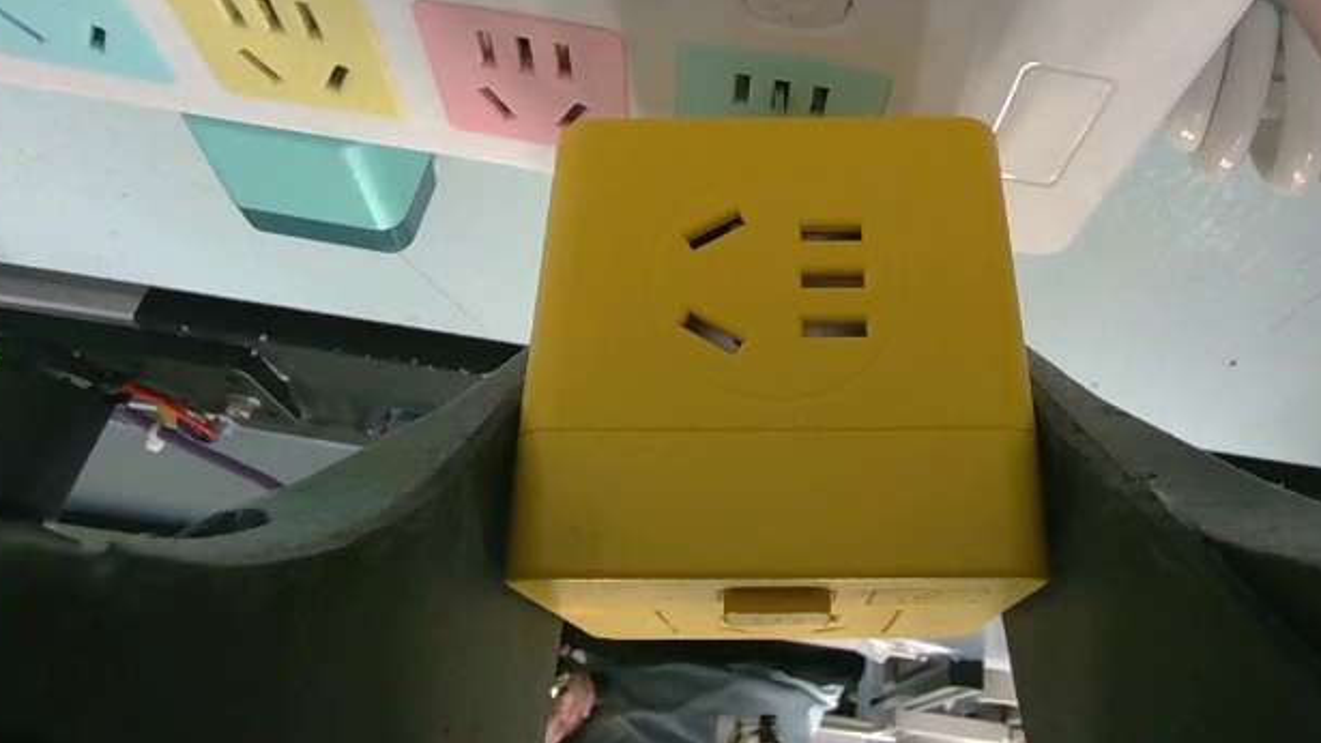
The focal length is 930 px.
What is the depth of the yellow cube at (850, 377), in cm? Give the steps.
Actual size ≈ 5.6 cm
Opposite edges: (527, 377), (1025, 377)
Apparent size = 1025 - 527 = 498 px
Distance from the camera = focal length * actual size / apparent size = 930 * 5.6 / 498 = 10.5 cm
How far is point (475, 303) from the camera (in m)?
0.306
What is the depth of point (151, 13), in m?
0.151
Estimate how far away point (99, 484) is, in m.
0.636
